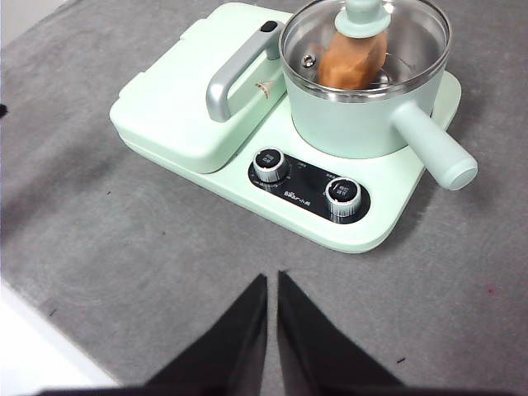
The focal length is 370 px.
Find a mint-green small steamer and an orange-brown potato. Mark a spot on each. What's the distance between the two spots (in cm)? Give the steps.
Mint-green small steamer: pixel (369, 123), depth ≈ 34.1 cm
Orange-brown potato: pixel (351, 63), depth ≈ 36.0 cm
Gap across the image ≈ 6.2 cm
Depth gap = 36.0 − 34.1 = 1.9 cm
Straight-line distance = √(gap across the image² + depth gap²) = √(6.2² + 1.9²) = 6.5 cm
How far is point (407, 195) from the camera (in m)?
0.357
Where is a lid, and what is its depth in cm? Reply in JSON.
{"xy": [418, 30], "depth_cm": 36.4}
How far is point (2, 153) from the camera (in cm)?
57.2
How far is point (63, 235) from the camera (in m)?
0.467
